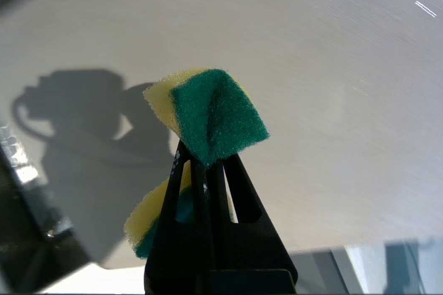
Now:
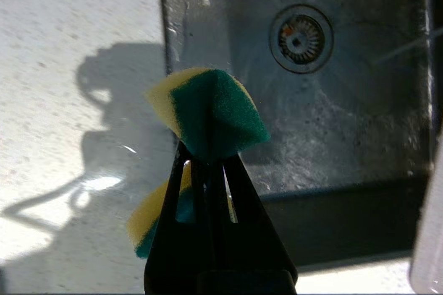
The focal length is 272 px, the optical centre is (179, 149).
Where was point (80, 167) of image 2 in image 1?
out of view
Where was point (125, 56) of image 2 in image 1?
out of view
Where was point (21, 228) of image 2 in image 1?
out of view
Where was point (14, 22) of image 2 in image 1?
out of view
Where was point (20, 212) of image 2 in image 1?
out of view
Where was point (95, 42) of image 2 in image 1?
out of view
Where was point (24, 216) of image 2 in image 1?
out of view
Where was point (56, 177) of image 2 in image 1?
out of view
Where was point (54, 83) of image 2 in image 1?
out of view
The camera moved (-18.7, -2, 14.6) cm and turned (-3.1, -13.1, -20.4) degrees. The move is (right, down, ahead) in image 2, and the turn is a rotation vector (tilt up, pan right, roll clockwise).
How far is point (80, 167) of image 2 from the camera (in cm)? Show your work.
Match in image 1: out of view, so can't triangulate
Depth ~ 23.2 cm
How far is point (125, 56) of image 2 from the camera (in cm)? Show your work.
Match in image 1: out of view, so can't triangulate
Depth ~ 23.3 cm
